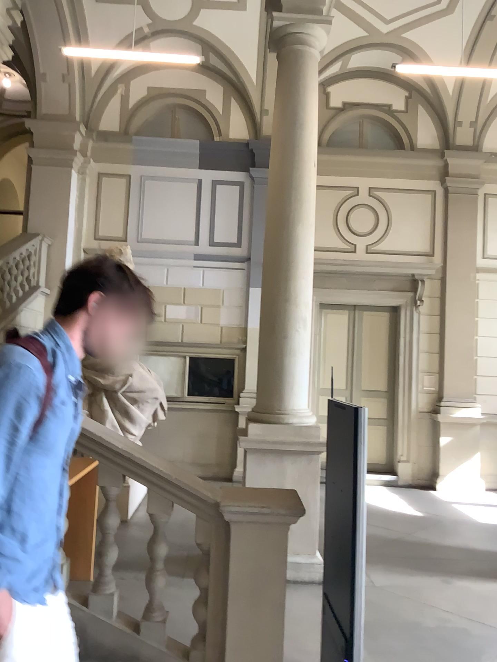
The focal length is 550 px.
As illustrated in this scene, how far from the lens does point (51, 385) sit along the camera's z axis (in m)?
1.36

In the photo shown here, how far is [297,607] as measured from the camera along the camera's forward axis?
14.1 ft

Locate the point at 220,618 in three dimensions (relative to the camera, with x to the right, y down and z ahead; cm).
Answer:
(-14, 152, 285)

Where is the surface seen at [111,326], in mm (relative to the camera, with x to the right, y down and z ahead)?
(-365, 5, 1482)

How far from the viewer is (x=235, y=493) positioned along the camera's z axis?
2.96 meters

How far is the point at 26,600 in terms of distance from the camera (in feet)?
4.62

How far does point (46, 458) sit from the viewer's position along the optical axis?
1392mm

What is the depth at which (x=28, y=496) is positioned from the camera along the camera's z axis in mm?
1343

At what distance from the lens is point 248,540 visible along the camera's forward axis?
9.30 feet

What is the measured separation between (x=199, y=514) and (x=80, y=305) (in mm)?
1847

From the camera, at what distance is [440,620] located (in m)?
4.34

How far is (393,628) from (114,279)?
157 inches

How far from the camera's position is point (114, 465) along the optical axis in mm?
2912

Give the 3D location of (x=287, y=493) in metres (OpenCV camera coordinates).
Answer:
(0.21, 0.92, 2.97)
